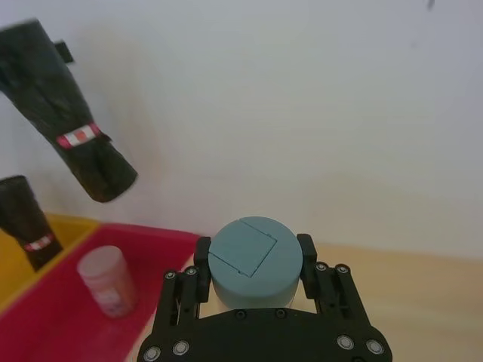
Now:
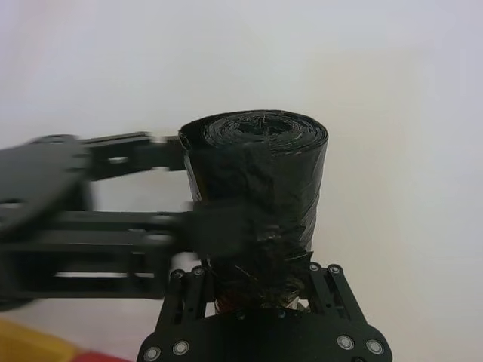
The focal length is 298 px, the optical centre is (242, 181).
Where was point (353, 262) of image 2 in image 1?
[239, 108]
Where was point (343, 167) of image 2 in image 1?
[205, 33]
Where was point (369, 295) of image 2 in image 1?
[259, 131]
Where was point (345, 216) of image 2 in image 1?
[220, 72]
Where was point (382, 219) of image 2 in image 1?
[244, 66]
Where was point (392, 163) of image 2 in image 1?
[234, 18]
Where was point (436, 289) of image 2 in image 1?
[300, 112]
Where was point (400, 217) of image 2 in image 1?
[255, 61]
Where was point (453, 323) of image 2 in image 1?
[321, 137]
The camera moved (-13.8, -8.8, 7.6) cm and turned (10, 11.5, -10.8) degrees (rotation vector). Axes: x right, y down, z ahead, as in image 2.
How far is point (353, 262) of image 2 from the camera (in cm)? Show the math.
Same point in image 1: (239, 108)
Lens distortion: small
With the camera's turn undone = (239, 108) rotated by (-10, -11.5, 10.8) degrees = (188, 156)
Disparity in x = 188 - 353 = -165 px
Pixels from centre = 188 - 242 = -54 px
Depth = (focal length * move right - pixels from centre * move ahead) / disparity = (298 * (-13.8) - (-54) * 7.6) / (-165) = (-4112.4 - (-410.4)) / (-165) = -3702 / (-165) = 22.4 cm
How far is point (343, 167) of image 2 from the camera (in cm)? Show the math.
Same point in image 1: (205, 33)
Lens distortion: small
With the camera's turn undone = (205, 33) rotated by (-10, -11.5, 10.8) degrees = (170, 80)
Disparity in x = 170 - 343 = -173 px
Pixels from centre = 170 - 242 = -72 px
Depth = (focal length * move right - pixels from centre * move ahead) / disparity = (298 * (-13.8) - (-72) * 7.6) / (-173) = (-4112.4 - (-547.2)) / (-173) = -3565.2 / (-173) = 20.6 cm
